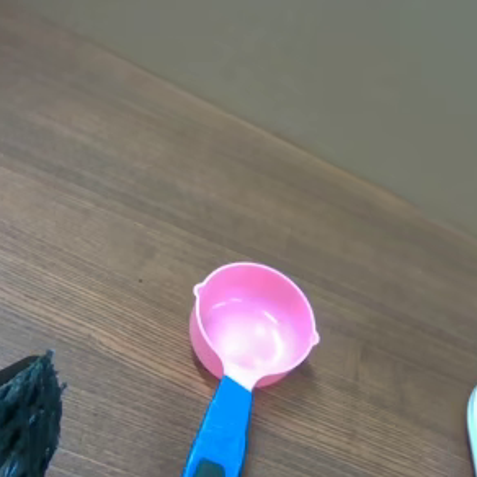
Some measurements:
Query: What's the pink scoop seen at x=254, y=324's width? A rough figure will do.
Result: Looks like 3 inches.
